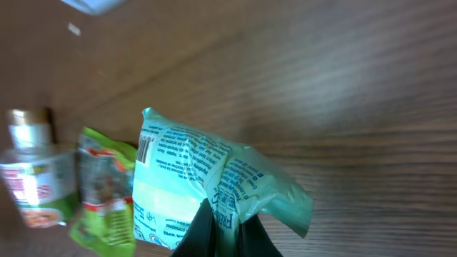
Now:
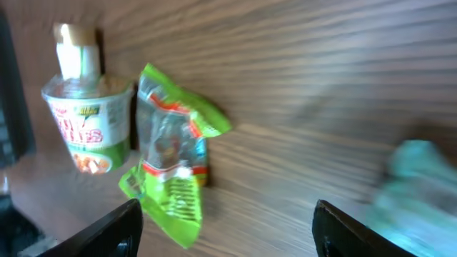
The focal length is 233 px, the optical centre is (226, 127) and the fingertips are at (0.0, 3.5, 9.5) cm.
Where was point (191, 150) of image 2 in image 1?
[123, 184]
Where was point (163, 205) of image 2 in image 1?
[105, 237]
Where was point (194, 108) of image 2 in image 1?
[118, 150]
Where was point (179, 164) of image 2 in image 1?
[114, 198]
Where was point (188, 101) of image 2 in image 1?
[114, 146]
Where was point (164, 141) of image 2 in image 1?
[100, 180]
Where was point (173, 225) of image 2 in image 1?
[114, 252]
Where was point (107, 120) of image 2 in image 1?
[54, 175]
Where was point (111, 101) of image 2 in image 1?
[56, 159]
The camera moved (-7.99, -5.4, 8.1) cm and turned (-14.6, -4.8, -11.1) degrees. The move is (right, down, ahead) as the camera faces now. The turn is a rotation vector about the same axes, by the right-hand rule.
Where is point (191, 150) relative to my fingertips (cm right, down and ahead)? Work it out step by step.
In image 1: (123, 184)
Lens distortion: small
Without the rotation = (123, 184) rotated by (14.6, 4.8, 11.1) degrees = (144, 105)
Disparity in x = 144 − 191 = -47 px
Pixels from centre = 144 − 226 = -82 px
Depth = (focal length × move right − pixels from centre × move ahead) ÷ disparity = (233 × (-7.99) − (-82) × 8.1) ÷ (-47) = (-1861.67 − (-664.2)) ÷ (-47) = -1197.47 ÷ (-47) = 25.5 cm
Right of the camera = (x − centre x) × depth ÷ focal length = (191 − 226) × 25.5 ÷ 233 = -3.8 cm
Down from the camera = (y − centre y) × depth ÷ focal length = (150 − 127) × 25.5 ÷ 233 = 2.5 cm
Offset = (right, down, depth) − fingertips = (-3.8, 2.5, 25.5) − (0.0, 3.5, 9.5) = (-3.8, -1.0, 16.0) cm
Between the fingers? no
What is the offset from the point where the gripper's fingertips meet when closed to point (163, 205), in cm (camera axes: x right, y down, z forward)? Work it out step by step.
In image 1: (105, 237)
Lens distortion: small
Without the rotation = (105, 237) rotated by (14.6, 4.8, 11.1) degrees = (125, 148)
Disparity in y = 148 − 205 = -57 px
Pixels from centre = 148 − 127 = 21 px
Depth = (focal length × move down − pixels from centre × move ahead) ÷ disparity = (233 × (-5.4) − 21 × 8.1) ÷ (-57) = (-1258.2 − 170.1) ÷ (-57) = -1428.3 ÷ (-57) = 25.1 cm
Right of the camera = (x − centre x) × depth ÷ focal length = (163 − 226) × 25.1 ÷ 233 = -6.8 cm
Down from the camera = (y − centre y) × depth ÷ focal length = (205 − 127) × 25.1 ÷ 233 = 8.4 cm
Offset = (right, down, depth) − fingertips = (-6.8, 8.4, 25.1) − (0.0, 3.5, 9.5) = (-6.8, 4.9, 15.6) cm
Between the fingers? no
